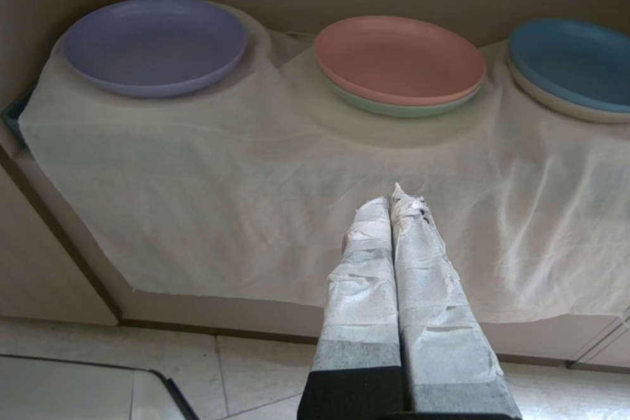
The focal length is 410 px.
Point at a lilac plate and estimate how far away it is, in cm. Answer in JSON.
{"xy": [154, 45], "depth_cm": 49.6}
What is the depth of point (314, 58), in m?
0.489
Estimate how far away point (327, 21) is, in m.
0.644
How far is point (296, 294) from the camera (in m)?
0.562
